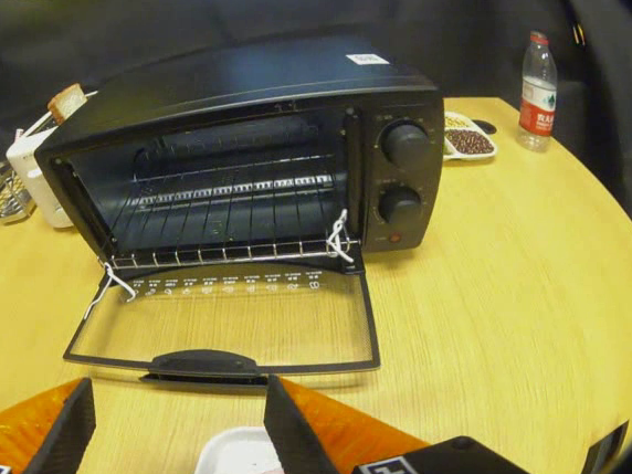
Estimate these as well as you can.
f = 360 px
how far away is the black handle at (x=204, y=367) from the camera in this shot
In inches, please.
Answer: Its depth is about 9.4 in.
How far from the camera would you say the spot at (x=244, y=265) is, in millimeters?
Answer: Somewhere near 357 mm.
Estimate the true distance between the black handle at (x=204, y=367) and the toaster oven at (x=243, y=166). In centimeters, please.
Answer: That's roughly 31.3 cm.
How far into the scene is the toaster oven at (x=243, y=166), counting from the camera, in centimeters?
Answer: 46.4 cm or so.
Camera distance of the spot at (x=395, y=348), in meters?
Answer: The depth is 0.293 m.
